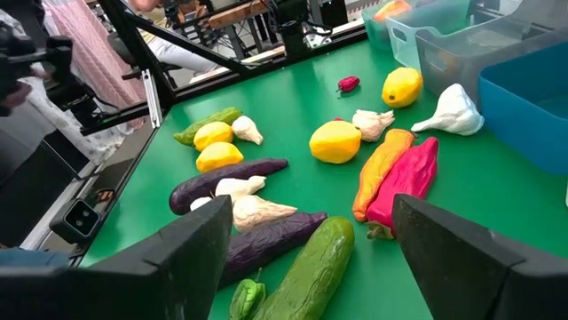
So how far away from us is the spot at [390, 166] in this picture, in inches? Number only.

11.9

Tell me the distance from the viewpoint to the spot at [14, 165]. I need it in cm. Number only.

242.5

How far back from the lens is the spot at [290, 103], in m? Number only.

0.564

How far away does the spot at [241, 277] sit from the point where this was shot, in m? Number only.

0.285

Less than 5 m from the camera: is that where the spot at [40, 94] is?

Yes.

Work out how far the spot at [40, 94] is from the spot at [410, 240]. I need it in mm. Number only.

3616

